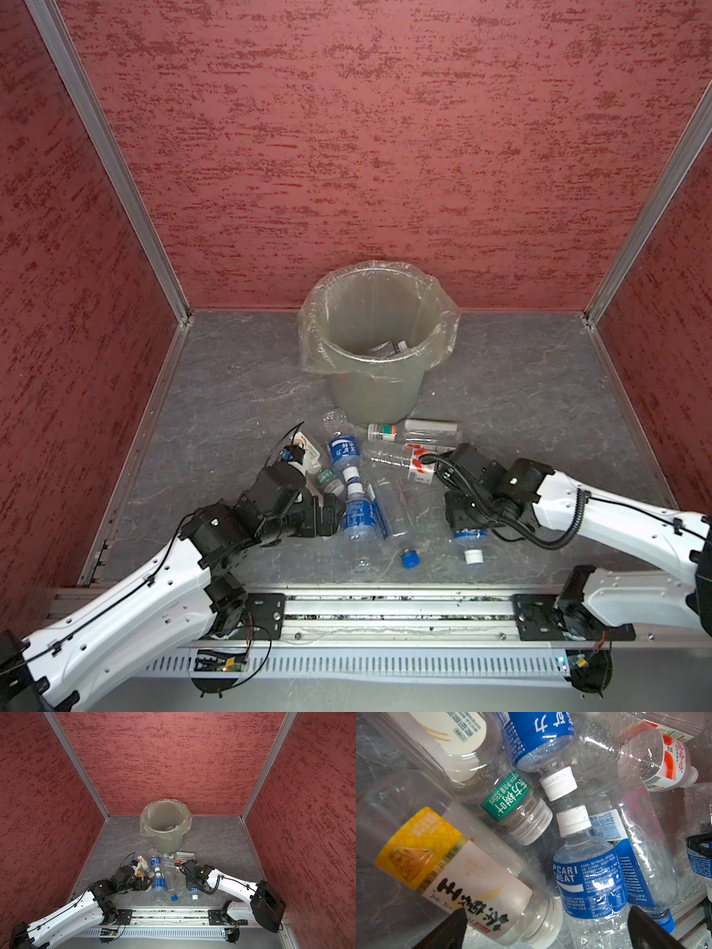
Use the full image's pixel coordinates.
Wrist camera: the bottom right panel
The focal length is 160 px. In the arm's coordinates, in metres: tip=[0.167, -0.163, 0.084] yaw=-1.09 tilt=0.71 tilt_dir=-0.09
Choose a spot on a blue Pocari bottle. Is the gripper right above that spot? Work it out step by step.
Blue Pocari bottle: pixel (590, 880)
Where the gripper would land: (532, 905)
Error right in the image ≈ 0.050 m
Error up in the image ≈ 0.011 m
Image right, in the arm's axes = (cos(yaw), sin(yaw)) = (cos(-1.09), sin(-1.09)) = (0.462, -0.887)
Image up, in the arm's axes = (-sin(yaw), cos(yaw)) = (0.887, 0.462)
Move = error right × image right + error up × image up = 0.050 × (0.462, -0.887) + 0.011 × (0.887, 0.462) = (0.033, -0.039) m
Goal = tip + move = (0.167, -0.163) + (0.033, -0.039) = (0.200, -0.202) m
Distance to move = √(0.033² + (-0.039)²) = 0.051 m
Lined up (within 0.02 m)? 0.051 ≥ 0.02, so no
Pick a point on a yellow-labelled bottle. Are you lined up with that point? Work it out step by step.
Yellow-labelled bottle: pixel (436, 864)
Where the gripper would land: (532, 905)
Error right in the image ≈ -0.058 m
Error up in the image ≈ 0.028 m
Image right, in the arm's axes = (cos(yaw), sin(yaw)) = (cos(-1.09), sin(-1.09)) = (0.462, -0.887)
Image up, in the arm's axes = (-sin(yaw), cos(yaw)) = (0.887, 0.462)
Move = error right × image right + error up × image up = -0.058 × (0.462, -0.887) + 0.028 × (0.887, 0.462) = (-0.002, 0.064) m
Goal = tip + move = (0.167, -0.163) + (-0.002, 0.064) = (0.165, -0.099) m
Distance to move = √((-0.002)² + 0.064²) = 0.064 m
Lined up (within 0.02 m)? 0.064 ≥ 0.02, so no
